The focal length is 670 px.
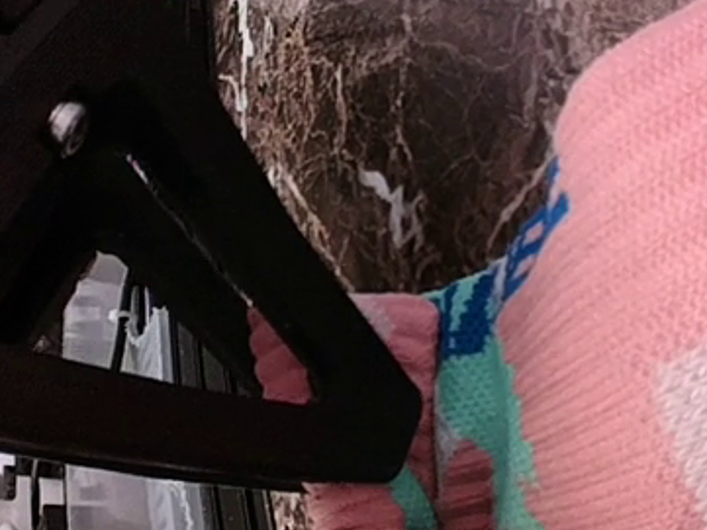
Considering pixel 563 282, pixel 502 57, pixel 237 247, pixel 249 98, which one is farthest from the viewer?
pixel 249 98

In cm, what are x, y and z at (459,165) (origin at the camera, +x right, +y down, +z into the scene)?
(1.9, -1.8, 11.9)

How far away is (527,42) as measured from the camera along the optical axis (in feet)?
0.34

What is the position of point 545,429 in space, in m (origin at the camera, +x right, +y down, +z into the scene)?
(0.019, 0.017, 0.065)

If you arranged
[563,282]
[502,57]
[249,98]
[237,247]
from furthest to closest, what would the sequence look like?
[249,98] → [502,57] → [237,247] → [563,282]

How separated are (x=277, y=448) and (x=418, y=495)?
0.086 ft

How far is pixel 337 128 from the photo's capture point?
6.48 inches

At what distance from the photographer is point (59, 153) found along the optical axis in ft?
0.24

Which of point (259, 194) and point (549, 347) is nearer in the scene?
point (549, 347)

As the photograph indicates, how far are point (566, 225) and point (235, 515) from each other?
0.17 meters

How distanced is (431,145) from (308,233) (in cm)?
5.4

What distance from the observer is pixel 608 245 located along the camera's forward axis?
0.186 feet

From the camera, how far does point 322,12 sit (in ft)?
0.60

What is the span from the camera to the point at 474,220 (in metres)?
0.11

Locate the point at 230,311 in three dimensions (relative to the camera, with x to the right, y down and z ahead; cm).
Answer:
(-2.3, 0.9, 12.3)

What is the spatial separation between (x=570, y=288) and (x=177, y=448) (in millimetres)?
46

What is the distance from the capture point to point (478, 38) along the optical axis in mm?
117

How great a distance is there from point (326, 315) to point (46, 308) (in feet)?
0.19

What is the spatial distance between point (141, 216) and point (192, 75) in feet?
0.14

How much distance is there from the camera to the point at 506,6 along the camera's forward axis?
4.37 inches

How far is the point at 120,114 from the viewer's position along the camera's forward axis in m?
0.08

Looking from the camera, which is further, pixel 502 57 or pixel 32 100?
pixel 502 57
